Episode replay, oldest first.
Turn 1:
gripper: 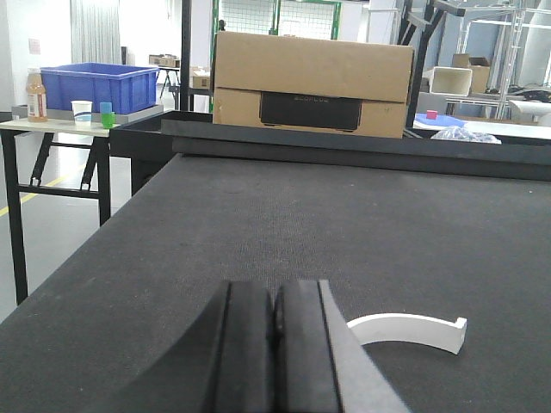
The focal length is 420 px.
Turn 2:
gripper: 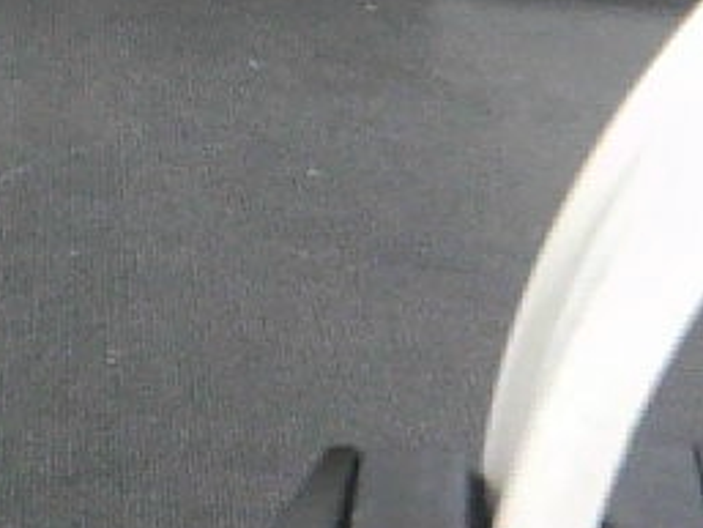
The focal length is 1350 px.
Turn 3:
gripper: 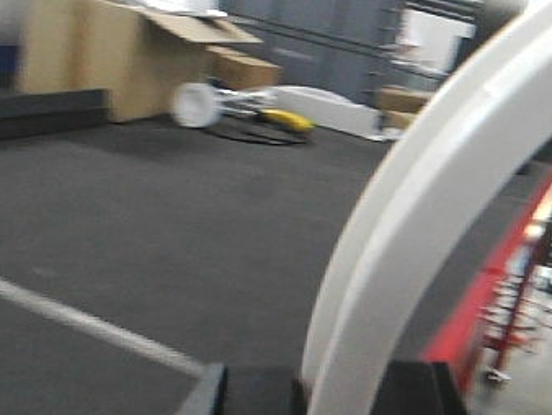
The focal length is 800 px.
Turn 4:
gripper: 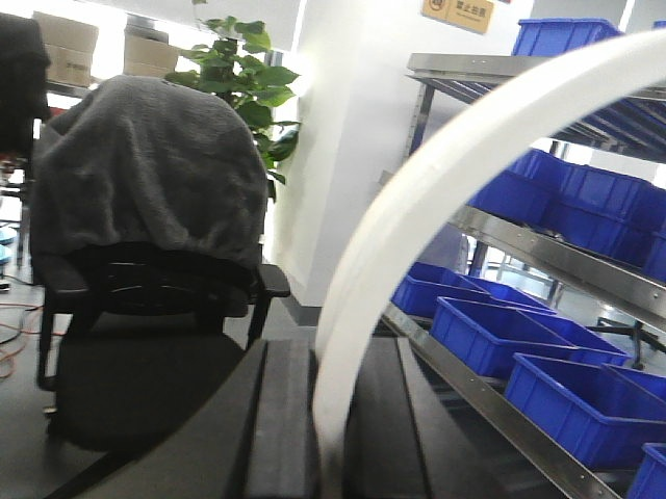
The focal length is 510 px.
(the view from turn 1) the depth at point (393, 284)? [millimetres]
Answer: 493 mm
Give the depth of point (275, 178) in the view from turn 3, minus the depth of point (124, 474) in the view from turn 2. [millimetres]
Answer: 1134 mm
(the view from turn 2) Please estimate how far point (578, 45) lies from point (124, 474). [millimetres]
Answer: 495 mm
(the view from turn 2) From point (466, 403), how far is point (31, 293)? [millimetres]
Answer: 187 mm
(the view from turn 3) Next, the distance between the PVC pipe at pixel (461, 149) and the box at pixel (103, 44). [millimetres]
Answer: 1698 mm
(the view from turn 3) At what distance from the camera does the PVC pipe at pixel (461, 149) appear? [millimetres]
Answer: 96 mm
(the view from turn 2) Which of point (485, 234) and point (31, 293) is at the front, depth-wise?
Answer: point (31, 293)
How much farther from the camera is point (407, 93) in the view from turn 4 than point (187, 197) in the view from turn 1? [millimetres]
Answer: 1809 mm
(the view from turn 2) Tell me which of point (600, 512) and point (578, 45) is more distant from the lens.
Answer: point (578, 45)
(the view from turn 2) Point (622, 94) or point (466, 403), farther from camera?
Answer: point (622, 94)
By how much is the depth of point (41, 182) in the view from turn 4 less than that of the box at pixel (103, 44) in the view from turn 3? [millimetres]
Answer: 402 mm
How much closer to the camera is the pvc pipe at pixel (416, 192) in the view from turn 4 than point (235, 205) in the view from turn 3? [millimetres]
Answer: 1333 mm
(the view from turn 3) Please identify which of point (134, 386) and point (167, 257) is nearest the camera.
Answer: point (134, 386)
